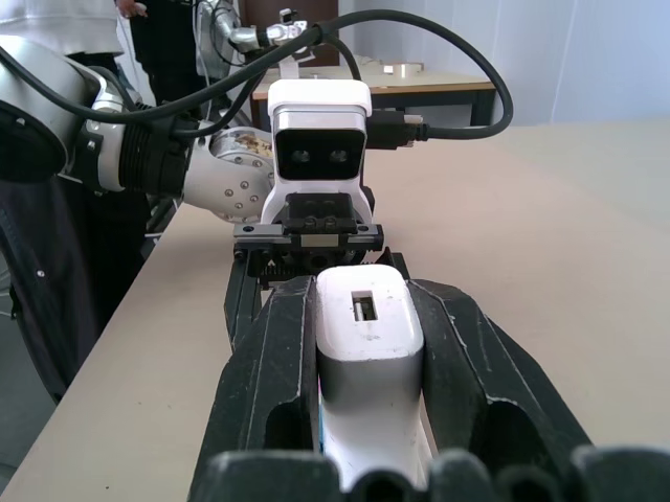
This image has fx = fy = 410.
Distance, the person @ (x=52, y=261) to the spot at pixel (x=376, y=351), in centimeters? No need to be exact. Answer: 90 centimeters
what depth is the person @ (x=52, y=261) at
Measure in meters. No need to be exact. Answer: 0.80 meters
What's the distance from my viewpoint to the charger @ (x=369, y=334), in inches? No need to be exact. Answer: 3 inches
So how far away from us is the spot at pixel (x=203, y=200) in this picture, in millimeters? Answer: 281 millimeters
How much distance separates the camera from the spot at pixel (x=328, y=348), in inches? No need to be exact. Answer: 3 inches
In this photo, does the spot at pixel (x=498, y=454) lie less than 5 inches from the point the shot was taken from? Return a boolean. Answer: true
